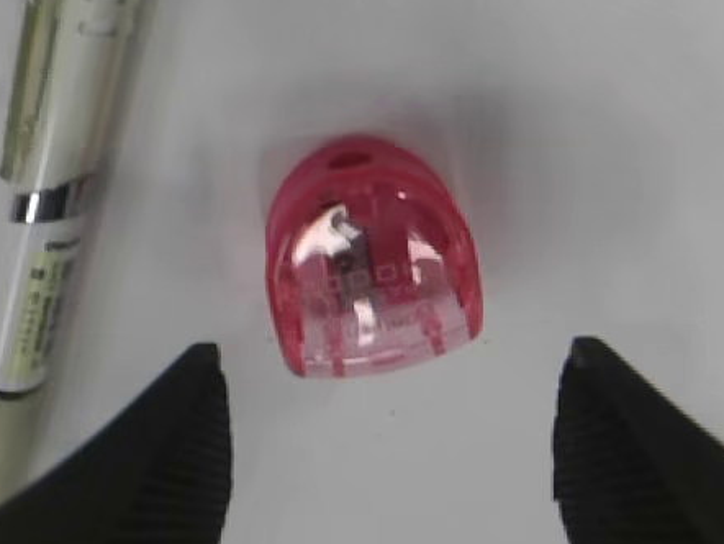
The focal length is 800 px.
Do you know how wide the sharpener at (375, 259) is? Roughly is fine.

Approximately 3 cm.

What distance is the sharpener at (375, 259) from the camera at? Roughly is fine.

Approximately 13 cm.

